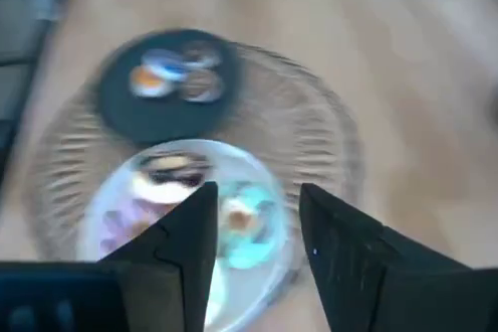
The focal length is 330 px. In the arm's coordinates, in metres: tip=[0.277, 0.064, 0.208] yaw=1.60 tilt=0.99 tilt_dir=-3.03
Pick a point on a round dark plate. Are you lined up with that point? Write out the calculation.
Round dark plate: pixel (154, 121)
Spot straight below the gripper: (269, 314)
Offset right in the image ≈ -0.125 m
Offset up in the image ≈ 0.212 m
Image right, in the arm's axes = (cos(yaw), sin(yaw)) = (cos(1.60), sin(1.60)) = (-0.029, 1.000)
Image up, in the arm's axes = (-sin(yaw), cos(yaw)) = (-1.000, -0.029)
Move = offset right × image right + offset up × image up = -0.125 × (-0.029, 1.000) + 0.212 × (-1.000, -0.029) = (-0.208, -0.131) m
New position = tip + move = (0.277, 0.064) + (-0.208, -0.131) = (0.069, -0.067) m
Length of the move = √((-0.208)² + (-0.131)²) = 0.246 m
Lined up (within 0.02 m)? 0.246 ≥ 0.02, so no
